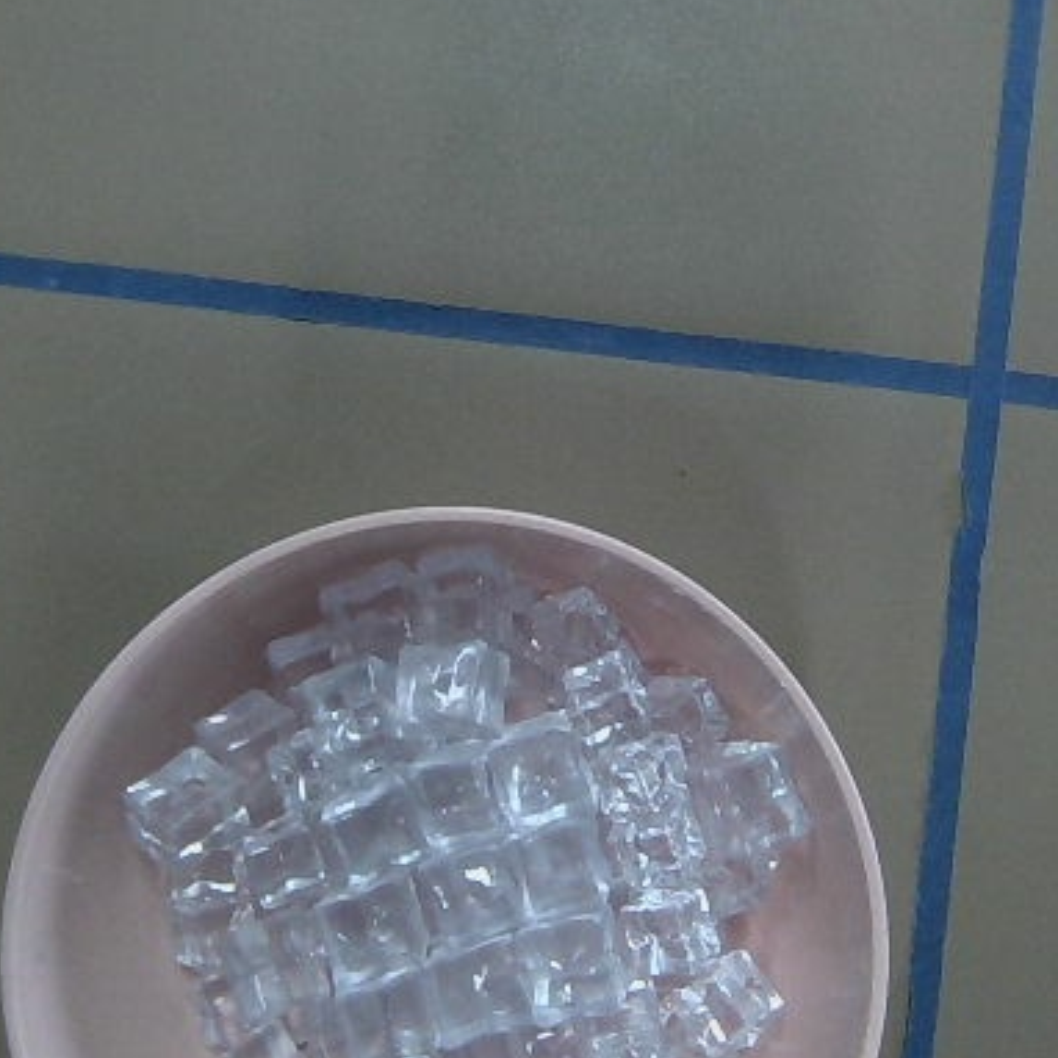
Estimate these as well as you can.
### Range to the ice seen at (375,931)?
0.33 m

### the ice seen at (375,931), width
0.03 m

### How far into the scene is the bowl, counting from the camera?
0.32 m

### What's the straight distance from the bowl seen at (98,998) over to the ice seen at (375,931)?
0.07 m

